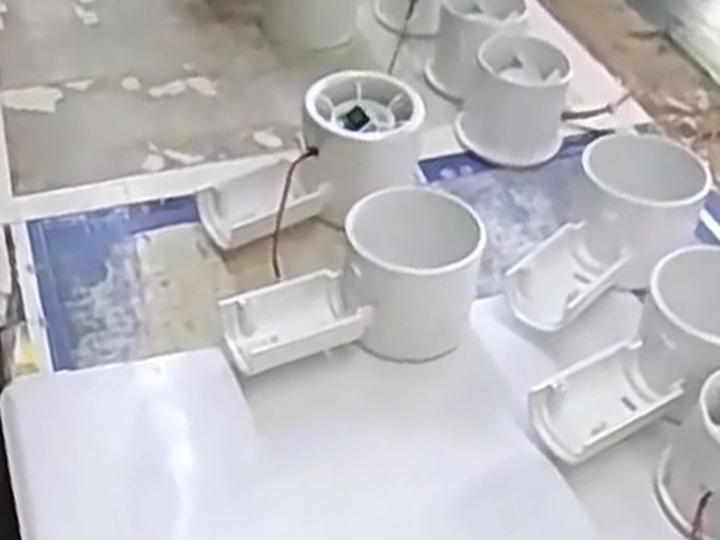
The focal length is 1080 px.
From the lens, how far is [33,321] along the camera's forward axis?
48.0 cm

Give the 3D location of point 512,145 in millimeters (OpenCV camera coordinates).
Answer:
(84, -69, 599)

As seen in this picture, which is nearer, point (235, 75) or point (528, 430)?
point (528, 430)

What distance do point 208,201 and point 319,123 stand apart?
0.065m

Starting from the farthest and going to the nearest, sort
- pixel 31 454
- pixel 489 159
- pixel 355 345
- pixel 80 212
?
1. pixel 489 159
2. pixel 80 212
3. pixel 355 345
4. pixel 31 454

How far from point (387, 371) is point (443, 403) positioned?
0.097ft

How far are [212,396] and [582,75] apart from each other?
0.315m

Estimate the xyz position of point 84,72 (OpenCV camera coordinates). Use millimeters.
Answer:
(-159, -113, 627)

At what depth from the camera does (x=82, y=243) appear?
515mm

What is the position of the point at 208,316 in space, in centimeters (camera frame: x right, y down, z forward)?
(-6.7, 2.1, 48.2)

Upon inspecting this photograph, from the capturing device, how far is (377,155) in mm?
521

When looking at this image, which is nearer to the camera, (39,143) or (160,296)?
(160,296)

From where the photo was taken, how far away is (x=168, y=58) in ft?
2.125

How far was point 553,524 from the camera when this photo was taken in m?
0.408

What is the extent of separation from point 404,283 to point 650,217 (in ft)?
0.413

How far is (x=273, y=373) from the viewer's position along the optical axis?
1.522 ft

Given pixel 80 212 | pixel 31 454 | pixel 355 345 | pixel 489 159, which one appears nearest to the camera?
pixel 31 454

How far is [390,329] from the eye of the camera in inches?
18.45

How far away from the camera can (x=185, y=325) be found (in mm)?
475

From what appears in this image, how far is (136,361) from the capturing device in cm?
46.2

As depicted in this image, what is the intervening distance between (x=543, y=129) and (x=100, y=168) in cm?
23.8

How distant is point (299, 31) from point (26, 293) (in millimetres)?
275
